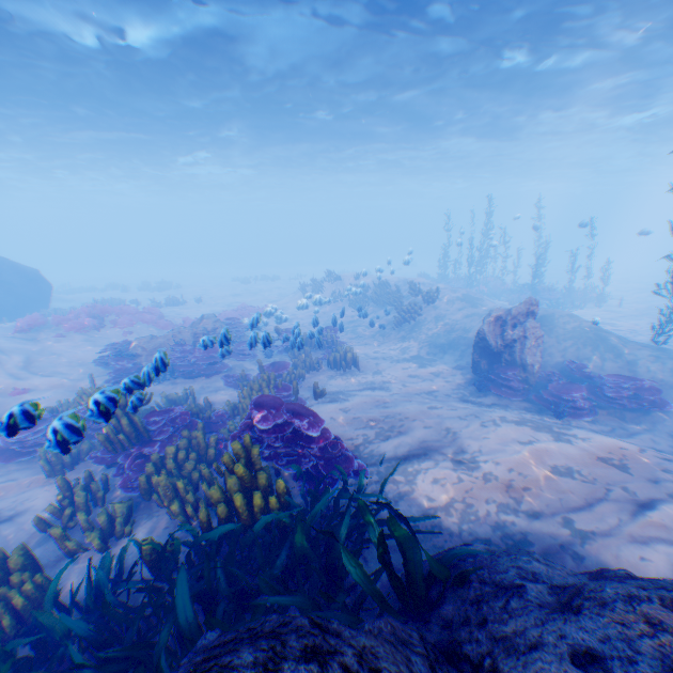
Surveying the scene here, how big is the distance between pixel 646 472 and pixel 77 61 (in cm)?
2344

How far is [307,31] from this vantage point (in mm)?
13221

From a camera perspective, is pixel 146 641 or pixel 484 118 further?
pixel 484 118

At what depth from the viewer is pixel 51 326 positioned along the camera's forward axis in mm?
16798

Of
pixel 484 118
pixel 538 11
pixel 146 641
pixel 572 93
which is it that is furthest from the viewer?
pixel 484 118

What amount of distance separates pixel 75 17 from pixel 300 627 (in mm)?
18754

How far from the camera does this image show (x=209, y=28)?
12871 millimetres

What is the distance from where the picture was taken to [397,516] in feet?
9.26

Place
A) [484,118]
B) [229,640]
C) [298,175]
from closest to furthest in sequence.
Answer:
1. [229,640]
2. [484,118]
3. [298,175]

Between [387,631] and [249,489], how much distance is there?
2.89 m

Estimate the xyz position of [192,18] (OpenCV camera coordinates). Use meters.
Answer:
(-5.18, -11.45, 12.29)

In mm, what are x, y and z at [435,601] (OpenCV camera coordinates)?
(910, 2444, 3154)

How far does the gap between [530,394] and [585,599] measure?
348 inches

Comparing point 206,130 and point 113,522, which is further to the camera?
point 206,130

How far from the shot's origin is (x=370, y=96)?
64.0 feet

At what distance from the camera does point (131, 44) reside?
543 inches

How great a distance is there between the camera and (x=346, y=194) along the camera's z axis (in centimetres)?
6454

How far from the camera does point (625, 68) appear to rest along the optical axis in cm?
1694

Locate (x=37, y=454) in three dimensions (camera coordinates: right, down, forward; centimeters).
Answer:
(-734, 290, 842)

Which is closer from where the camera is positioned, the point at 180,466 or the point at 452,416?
the point at 180,466

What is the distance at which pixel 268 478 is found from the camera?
16.8 ft

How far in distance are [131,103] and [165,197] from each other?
154ft

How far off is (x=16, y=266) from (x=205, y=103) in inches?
602
